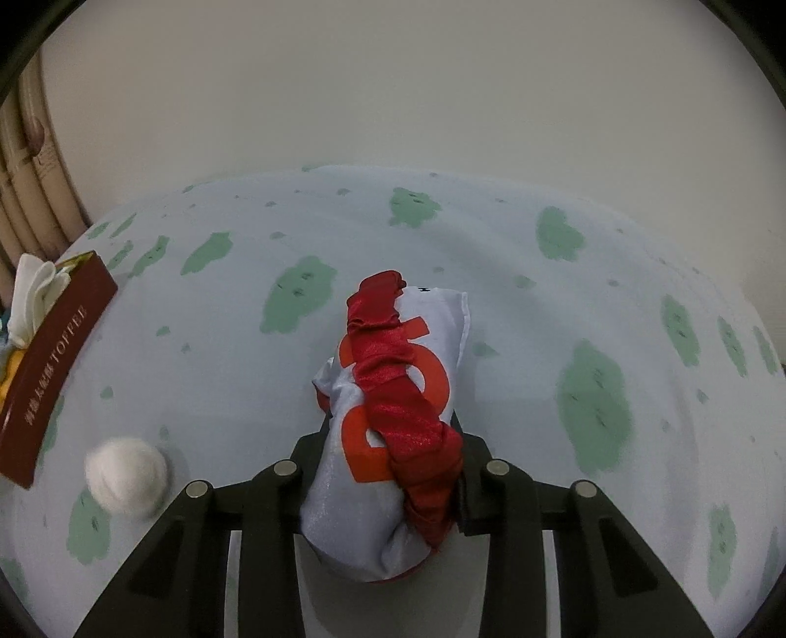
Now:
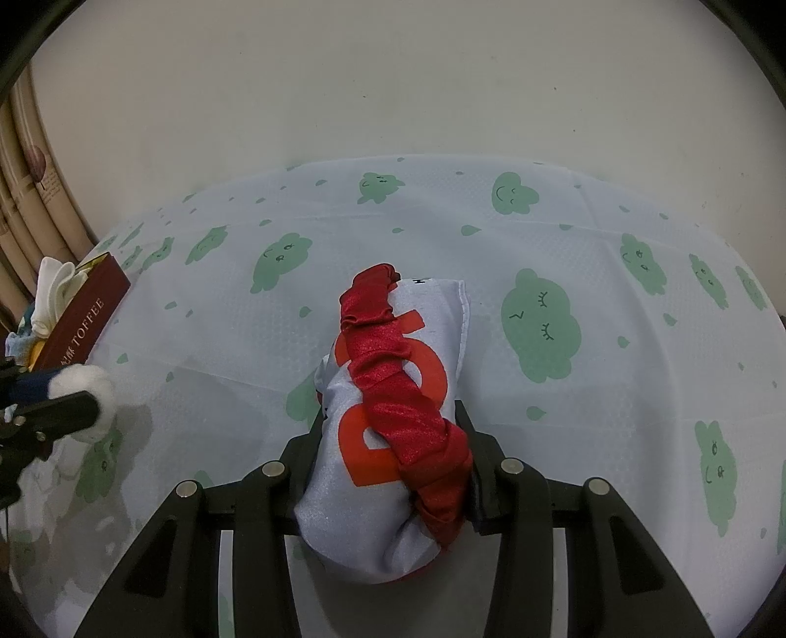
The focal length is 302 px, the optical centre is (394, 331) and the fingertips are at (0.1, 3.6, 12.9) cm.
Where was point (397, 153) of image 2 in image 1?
[429, 167]
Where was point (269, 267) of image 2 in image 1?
[284, 302]
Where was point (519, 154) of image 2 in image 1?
[561, 186]
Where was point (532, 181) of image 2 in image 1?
[576, 220]
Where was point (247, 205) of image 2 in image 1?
[255, 209]
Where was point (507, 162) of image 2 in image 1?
[550, 195]
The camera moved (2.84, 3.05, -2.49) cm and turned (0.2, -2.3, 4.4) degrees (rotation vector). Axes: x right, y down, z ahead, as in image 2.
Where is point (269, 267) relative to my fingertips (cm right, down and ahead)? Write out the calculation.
Match in image 1: (284, 302)
Lens distortion: too large to triangulate
Depth ~ 19.2 cm
Right of the camera ~ -8.6 cm
Down from the camera ~ -4.4 cm
From the fingertips = (right, down, depth) - fingertips = (-8.6, -4.4, 19.2) - (0.1, 3.6, 12.9) = (-8.7, -8.0, 6.3) cm
If I closed now, would that point be between the fingertips? no
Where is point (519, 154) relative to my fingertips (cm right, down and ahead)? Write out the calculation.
Match in image 1: (561, 186)
Lens distortion: too large to triangulate
Depth ~ 23.9 cm
Right of the camera ~ 12.2 cm
Down from the camera ~ -17.1 cm
From the fingertips = (right, down, depth) - fingertips = (12.2, -17.1, 23.9) - (0.1, 3.6, 12.9) = (12.1, -20.7, 11.0) cm
If I closed now, would that point be between the fingertips? no
